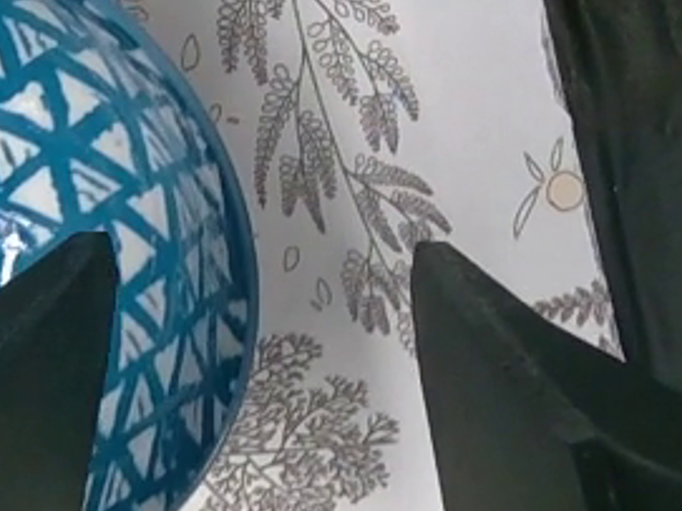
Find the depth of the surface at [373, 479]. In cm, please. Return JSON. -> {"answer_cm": 23.0}
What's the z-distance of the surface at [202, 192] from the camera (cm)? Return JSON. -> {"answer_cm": 15.0}
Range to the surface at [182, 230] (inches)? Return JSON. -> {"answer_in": 6.7}
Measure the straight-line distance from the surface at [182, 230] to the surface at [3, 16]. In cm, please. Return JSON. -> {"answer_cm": 4.8}
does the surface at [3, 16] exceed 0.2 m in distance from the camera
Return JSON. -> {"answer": false}
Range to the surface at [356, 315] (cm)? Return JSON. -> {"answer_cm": 21.3}
